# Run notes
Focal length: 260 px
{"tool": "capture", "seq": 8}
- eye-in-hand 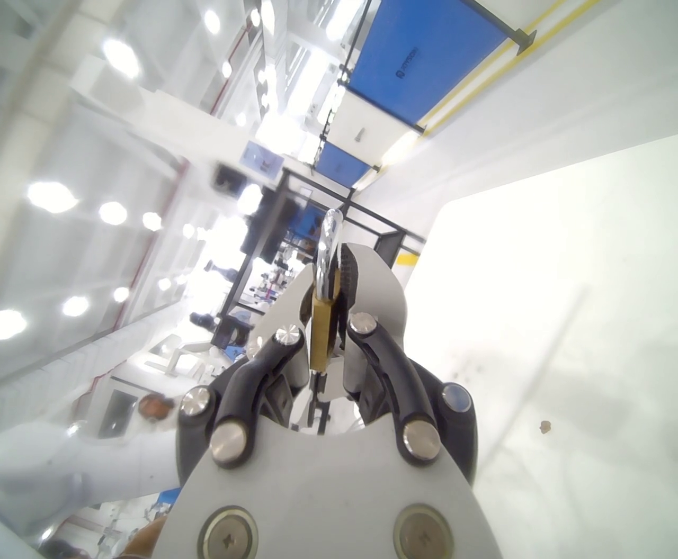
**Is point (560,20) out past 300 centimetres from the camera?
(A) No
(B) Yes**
A

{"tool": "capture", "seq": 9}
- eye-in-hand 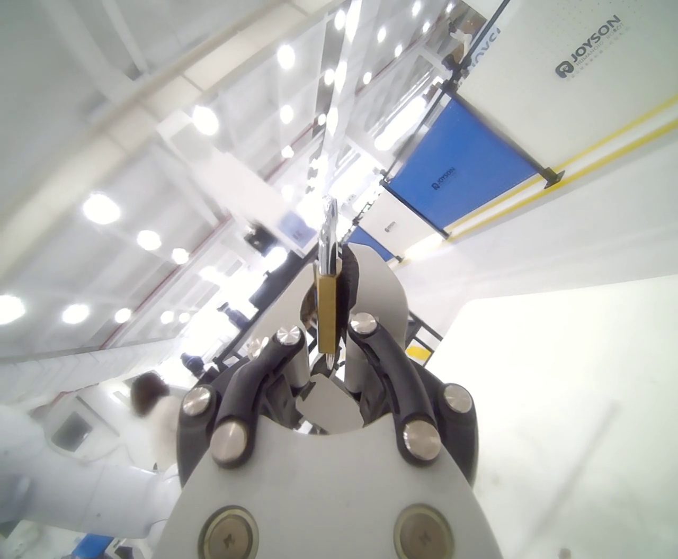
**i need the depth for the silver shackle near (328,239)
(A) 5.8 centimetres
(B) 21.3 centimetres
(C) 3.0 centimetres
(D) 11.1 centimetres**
D

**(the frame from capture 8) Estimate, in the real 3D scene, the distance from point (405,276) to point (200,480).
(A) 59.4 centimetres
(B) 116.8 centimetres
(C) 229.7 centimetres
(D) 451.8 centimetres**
C

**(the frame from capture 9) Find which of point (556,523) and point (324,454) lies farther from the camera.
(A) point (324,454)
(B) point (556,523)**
B

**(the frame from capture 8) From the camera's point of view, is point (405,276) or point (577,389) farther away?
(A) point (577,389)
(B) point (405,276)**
B

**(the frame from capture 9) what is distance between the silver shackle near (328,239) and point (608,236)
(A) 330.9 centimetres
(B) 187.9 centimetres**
B

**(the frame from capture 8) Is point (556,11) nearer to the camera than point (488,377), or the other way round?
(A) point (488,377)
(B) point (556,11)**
A

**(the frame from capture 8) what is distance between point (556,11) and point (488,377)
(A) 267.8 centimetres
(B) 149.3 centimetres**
A

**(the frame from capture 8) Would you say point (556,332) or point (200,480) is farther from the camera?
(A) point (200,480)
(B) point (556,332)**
B

